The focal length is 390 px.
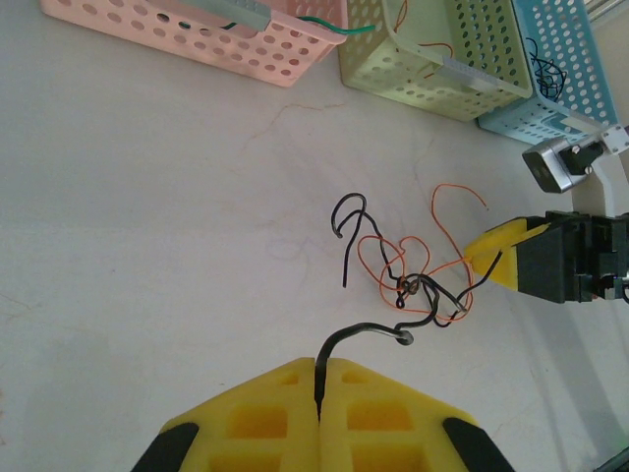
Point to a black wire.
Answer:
(359,328)

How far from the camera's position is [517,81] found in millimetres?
436

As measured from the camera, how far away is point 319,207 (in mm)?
340

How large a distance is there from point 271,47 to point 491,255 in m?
0.244

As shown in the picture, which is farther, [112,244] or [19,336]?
[112,244]

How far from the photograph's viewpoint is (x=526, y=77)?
42.6 cm

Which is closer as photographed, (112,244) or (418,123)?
(112,244)

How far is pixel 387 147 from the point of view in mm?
402

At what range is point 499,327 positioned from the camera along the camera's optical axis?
420mm

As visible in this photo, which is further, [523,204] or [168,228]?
[523,204]

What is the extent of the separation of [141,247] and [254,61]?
0.173 metres

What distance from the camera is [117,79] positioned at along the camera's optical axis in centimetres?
27.8

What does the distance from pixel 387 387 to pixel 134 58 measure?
12.12 inches

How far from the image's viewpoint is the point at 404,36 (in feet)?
1.522

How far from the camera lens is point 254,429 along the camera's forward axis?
0.074 m

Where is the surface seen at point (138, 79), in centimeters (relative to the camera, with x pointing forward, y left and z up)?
(28.6, 13.2, 11.7)

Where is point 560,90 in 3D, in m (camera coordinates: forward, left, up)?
(0.586, -0.377, 0.222)

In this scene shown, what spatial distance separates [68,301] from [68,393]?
53mm
